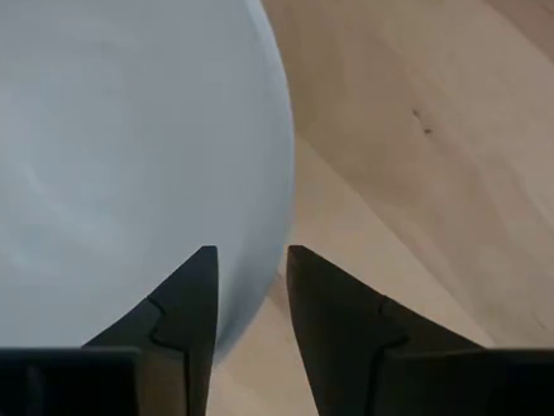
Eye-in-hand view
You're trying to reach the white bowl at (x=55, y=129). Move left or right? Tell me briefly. I'd say left.
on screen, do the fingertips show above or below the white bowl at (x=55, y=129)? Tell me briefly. In the image, the fingertips are below the white bowl at (x=55, y=129).
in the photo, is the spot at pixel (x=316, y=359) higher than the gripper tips No.
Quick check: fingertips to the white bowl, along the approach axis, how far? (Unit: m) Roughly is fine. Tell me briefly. I'd say 0.06 m.
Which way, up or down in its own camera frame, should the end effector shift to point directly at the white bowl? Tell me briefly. Up, in its own frame.
